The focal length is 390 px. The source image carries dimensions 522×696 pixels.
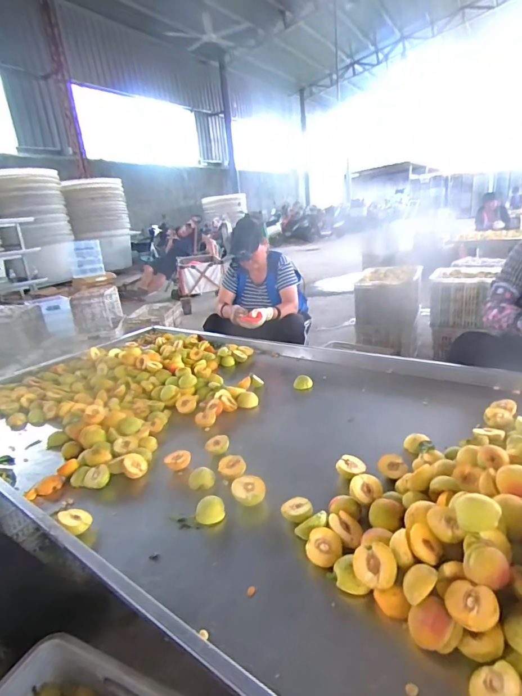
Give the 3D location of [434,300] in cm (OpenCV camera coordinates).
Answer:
(102.4, -28.0, 231.5)

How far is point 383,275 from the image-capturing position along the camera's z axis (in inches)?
105.45

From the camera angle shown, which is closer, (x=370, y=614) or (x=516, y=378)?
(x=370, y=614)

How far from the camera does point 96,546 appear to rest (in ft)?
2.54

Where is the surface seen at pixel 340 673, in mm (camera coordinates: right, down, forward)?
(106, 436, 525)

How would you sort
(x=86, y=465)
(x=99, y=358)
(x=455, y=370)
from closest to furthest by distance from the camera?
(x=86, y=465), (x=455, y=370), (x=99, y=358)

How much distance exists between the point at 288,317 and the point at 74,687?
5.570ft

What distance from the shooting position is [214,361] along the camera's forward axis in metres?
1.64

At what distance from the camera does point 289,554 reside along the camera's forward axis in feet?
2.36

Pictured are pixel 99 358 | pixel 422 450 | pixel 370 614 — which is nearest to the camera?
pixel 370 614

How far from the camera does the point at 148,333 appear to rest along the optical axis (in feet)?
7.54

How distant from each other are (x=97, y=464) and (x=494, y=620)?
2.921 ft

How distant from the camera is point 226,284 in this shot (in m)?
2.40

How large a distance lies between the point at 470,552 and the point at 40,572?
0.97m

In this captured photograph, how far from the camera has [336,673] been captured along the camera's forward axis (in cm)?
52.6

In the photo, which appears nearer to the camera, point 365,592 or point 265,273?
point 365,592

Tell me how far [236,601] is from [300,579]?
0.11m

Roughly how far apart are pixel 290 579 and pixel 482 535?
313mm

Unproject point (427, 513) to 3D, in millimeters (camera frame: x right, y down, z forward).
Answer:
(273, 271, 642)

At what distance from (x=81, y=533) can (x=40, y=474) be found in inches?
13.87

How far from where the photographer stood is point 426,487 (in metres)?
0.76

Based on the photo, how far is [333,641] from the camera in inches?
22.31

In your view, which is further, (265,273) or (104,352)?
(265,273)
